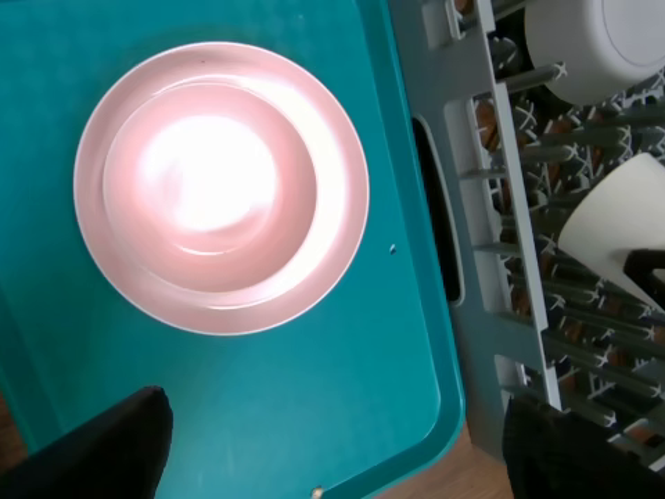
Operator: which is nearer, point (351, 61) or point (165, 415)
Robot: point (165, 415)
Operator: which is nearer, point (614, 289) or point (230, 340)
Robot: point (230, 340)
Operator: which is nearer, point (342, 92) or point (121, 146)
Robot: point (121, 146)
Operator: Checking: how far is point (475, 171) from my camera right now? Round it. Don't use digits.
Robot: twelve inches
